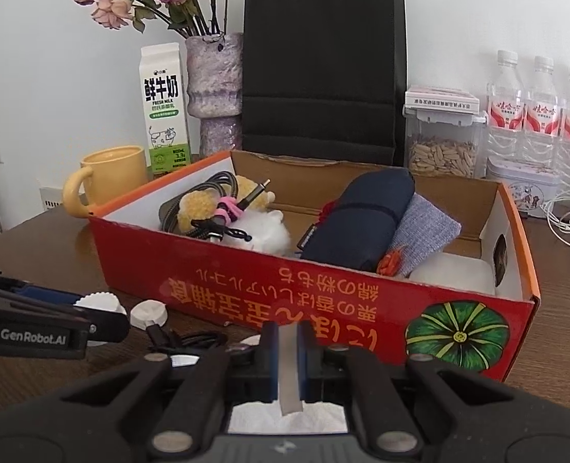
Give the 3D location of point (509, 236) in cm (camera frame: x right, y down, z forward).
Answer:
(17.5, 0.3, 26.3)

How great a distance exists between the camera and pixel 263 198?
397 mm

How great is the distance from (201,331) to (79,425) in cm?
19.8

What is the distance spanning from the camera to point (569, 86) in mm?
438

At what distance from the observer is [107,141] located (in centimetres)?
94.7

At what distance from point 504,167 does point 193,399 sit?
506mm

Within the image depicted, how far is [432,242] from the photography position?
26.3 cm

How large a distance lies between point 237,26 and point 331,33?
0.26m

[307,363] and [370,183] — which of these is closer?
[307,363]

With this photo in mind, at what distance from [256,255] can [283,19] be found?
1.511 ft

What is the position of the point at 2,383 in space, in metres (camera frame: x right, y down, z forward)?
(-0.201, 0.107, 0.200)

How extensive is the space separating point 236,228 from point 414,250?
5.37 inches

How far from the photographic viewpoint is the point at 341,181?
1.396 ft

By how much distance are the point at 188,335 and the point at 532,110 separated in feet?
1.80

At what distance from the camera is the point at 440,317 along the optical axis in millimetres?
190

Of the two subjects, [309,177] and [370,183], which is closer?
[370,183]

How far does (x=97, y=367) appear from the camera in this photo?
0.23m

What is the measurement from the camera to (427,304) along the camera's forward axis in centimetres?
19.0

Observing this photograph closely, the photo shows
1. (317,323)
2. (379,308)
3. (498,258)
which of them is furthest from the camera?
(498,258)

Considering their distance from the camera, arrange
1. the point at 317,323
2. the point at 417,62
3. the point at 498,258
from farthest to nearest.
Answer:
the point at 417,62
the point at 498,258
the point at 317,323

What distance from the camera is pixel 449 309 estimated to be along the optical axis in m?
0.19

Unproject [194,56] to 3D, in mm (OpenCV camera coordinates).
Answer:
(-156, -300, 596)

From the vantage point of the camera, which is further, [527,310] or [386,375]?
[527,310]
